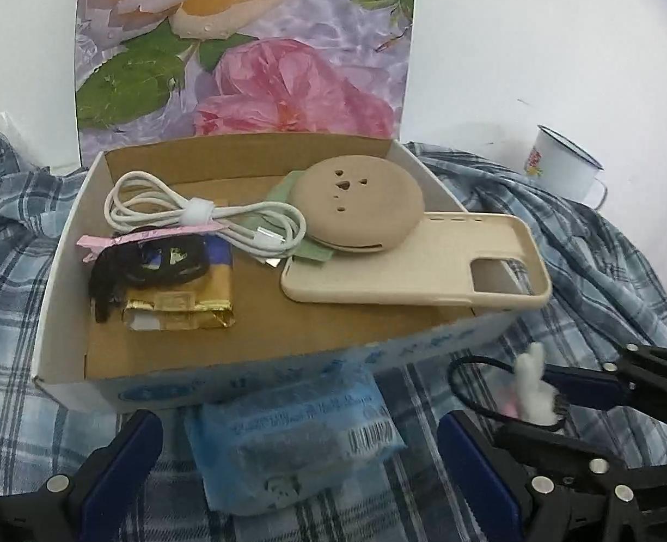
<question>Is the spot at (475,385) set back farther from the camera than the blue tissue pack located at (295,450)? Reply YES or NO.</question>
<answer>YES</answer>
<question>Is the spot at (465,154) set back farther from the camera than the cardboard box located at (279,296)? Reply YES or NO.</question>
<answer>YES</answer>
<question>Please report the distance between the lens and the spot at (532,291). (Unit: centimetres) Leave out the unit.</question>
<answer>15.9</answer>
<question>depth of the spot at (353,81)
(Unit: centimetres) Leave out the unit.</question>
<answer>26.2</answer>
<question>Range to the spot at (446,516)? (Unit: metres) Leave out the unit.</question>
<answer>0.111</answer>
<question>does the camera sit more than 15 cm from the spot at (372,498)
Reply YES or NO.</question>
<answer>NO</answer>
